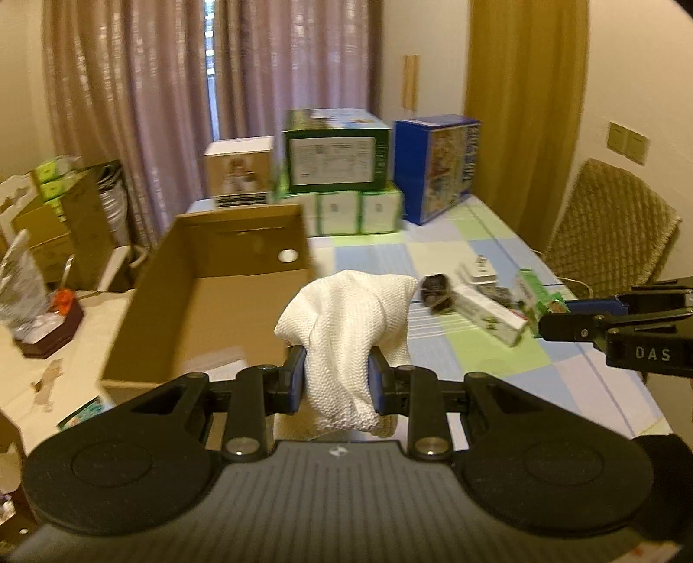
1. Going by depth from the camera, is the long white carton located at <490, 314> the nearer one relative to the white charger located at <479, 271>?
Yes.
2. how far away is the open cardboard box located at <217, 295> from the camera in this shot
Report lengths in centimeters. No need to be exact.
Roughly 52 centimeters.
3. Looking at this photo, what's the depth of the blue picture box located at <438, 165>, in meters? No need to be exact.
It's about 0.66 meters away.
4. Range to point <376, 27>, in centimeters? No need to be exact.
Maybe 122 centimeters.
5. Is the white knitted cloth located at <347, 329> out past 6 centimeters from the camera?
Yes.
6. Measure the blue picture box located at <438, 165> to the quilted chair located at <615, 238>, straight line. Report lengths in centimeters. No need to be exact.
Somewhere around 64 centimeters.
